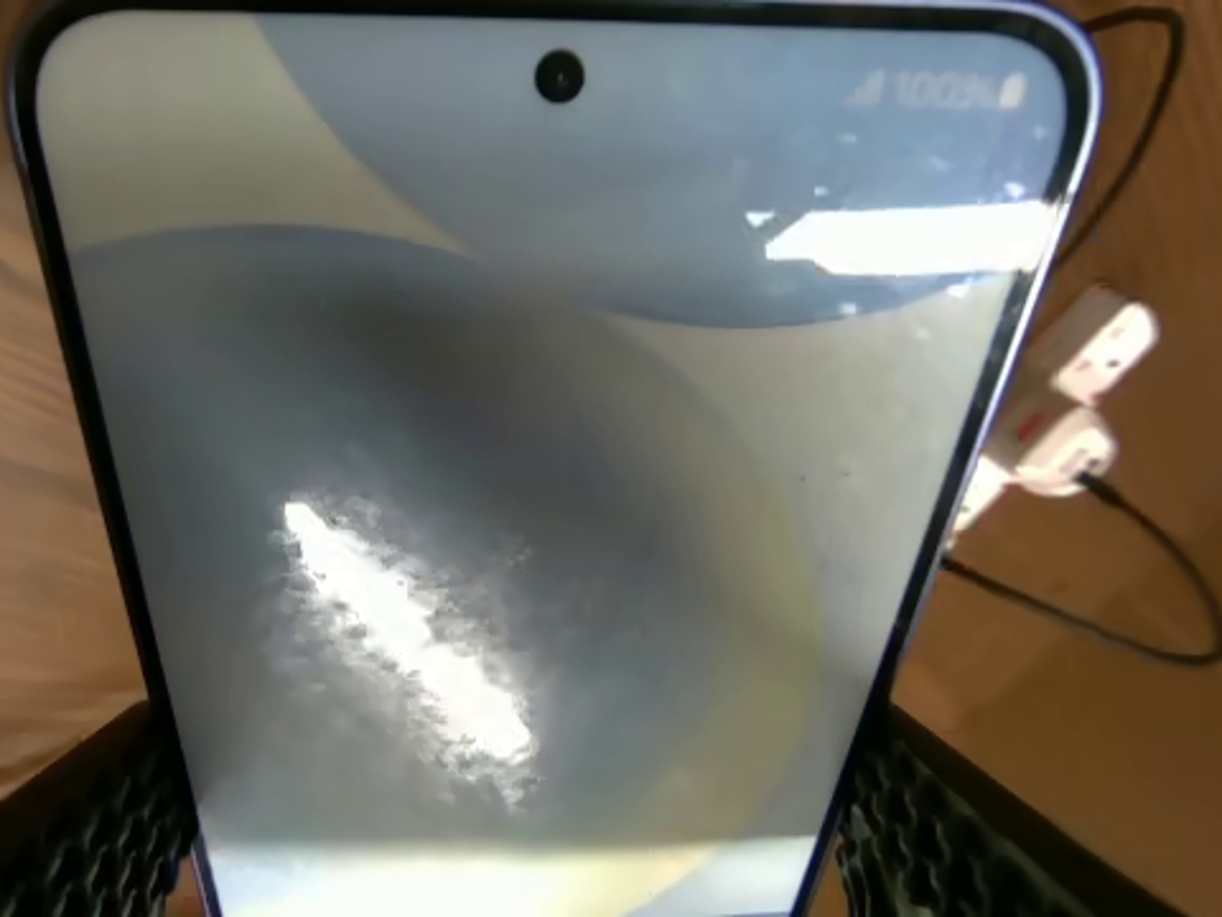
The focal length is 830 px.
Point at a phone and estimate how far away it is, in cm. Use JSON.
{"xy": [543, 281], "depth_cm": 6.3}
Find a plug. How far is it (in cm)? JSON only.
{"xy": [1095, 342], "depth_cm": 43.0}
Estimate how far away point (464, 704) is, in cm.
8.3
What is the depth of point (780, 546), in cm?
7.5
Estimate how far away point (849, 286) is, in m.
0.064
